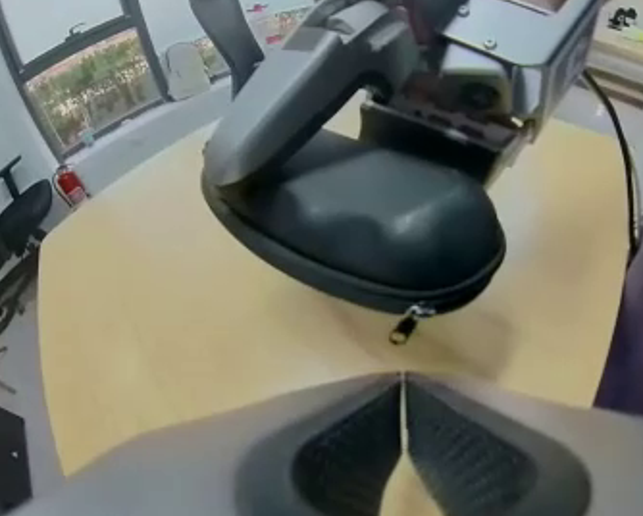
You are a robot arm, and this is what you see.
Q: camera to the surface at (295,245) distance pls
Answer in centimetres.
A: 12.8 cm
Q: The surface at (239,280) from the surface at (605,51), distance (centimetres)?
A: 151.1 cm
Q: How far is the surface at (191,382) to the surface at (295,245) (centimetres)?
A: 13.7 cm
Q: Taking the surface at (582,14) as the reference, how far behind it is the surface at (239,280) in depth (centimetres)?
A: 17.1 cm
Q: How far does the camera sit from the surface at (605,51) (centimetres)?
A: 62.8 cm
